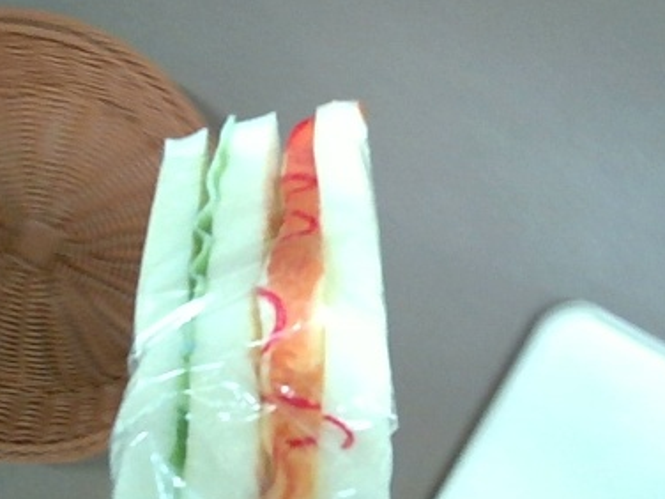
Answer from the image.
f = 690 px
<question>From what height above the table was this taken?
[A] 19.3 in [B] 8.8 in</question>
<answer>A</answer>
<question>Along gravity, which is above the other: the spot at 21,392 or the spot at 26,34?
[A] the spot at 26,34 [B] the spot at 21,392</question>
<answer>A</answer>
